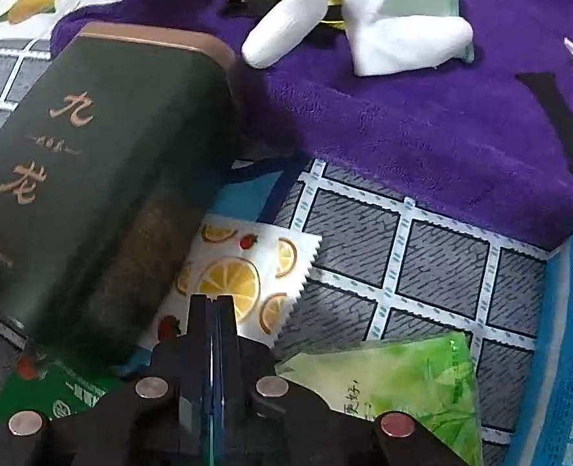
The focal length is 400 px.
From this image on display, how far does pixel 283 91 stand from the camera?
0.150 meters

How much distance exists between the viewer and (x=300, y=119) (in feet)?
0.518

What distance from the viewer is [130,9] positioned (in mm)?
168

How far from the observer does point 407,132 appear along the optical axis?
0.461 ft

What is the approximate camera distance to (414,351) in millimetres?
121

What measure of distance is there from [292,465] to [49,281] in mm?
83

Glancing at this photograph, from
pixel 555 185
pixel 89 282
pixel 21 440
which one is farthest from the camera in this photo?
pixel 555 185

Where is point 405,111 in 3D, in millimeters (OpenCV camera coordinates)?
(59, -57, 182)

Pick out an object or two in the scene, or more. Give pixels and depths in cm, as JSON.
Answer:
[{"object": "light green packet", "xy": [405, 393], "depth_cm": 11.5}, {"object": "purple towel", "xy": [431, 126], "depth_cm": 13.9}, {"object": "dark green packet", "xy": [53, 400], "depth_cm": 13.3}, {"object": "dark green box", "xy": [85, 185], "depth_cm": 11.0}]

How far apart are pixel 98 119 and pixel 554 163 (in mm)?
206

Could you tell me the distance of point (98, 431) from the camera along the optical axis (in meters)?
0.062

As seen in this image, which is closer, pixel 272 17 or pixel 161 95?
pixel 161 95

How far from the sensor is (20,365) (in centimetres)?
14.3

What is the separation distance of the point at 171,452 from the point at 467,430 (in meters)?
0.096

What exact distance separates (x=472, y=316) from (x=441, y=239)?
3.5cm

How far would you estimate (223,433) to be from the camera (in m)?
0.072

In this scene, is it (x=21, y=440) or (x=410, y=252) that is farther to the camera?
(x=410, y=252)

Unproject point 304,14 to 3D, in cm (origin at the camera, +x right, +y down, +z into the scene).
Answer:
(1.1, -9.0, 15.0)
